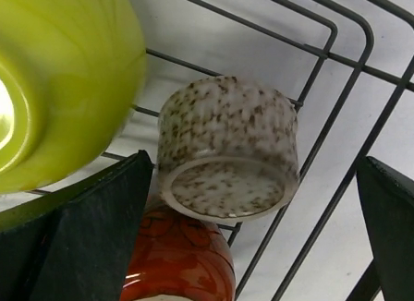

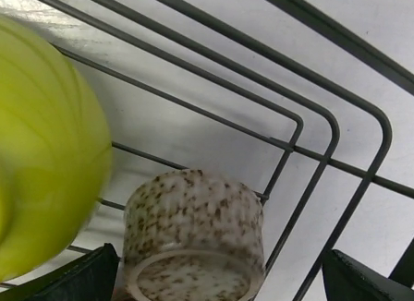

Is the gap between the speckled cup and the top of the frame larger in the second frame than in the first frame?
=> yes
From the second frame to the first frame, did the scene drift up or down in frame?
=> up
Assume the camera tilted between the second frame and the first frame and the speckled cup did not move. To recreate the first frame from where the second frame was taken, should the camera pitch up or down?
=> down
